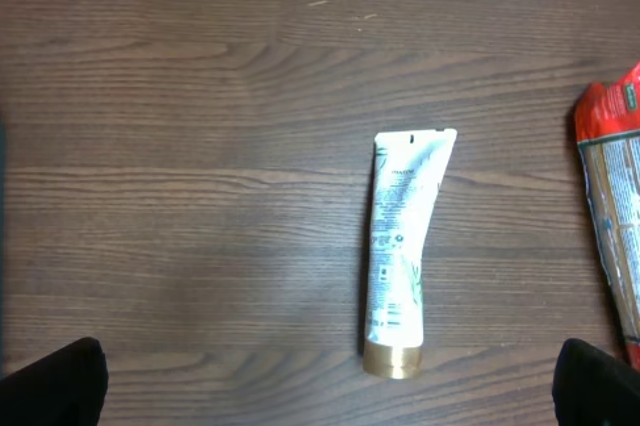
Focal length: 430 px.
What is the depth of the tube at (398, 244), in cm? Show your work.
Real span ≈ 20.9 cm
Edge pixels: (378, 374), (416, 130)
Span in the image = √((416 − 378)² + (374 − 130)²) = 247 px
Depth = focal length × real span / span in the image = 430 × 20.9 / 247 = 36.4 cm
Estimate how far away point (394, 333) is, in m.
0.337
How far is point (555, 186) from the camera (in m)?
0.415
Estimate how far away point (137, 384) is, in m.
0.362
